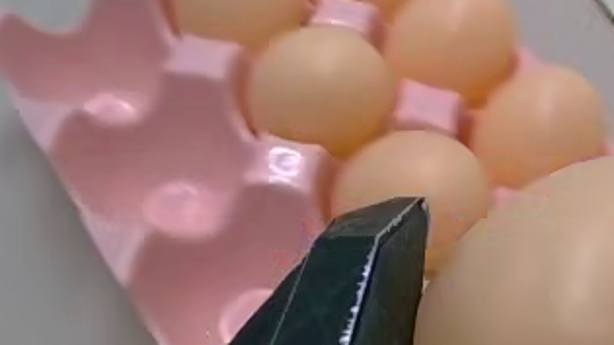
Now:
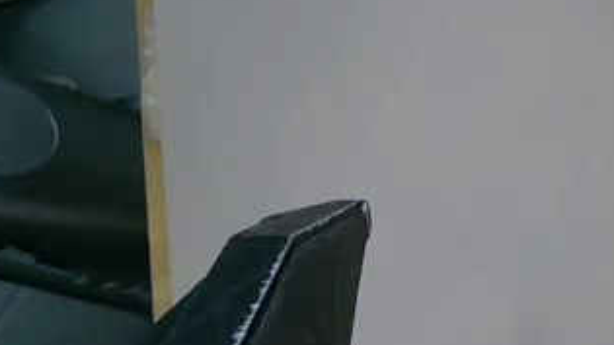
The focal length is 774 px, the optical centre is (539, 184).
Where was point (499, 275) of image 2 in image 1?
out of view
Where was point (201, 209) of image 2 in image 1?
out of view
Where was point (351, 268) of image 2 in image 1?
on the gripper
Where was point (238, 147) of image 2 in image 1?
out of view
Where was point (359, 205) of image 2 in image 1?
on the gripper
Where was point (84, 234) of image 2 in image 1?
out of view
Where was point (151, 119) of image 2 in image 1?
out of view
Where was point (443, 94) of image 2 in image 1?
out of view
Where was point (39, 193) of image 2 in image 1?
out of view
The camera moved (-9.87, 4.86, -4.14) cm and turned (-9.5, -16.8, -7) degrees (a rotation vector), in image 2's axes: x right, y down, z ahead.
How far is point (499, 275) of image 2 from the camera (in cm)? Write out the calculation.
Match in image 1: out of view, so can't triangulate
Estimated depth ~ 21.6 cm
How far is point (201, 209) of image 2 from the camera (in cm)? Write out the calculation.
Match in image 1: out of view, so can't triangulate
Estimated depth ~ 22.3 cm
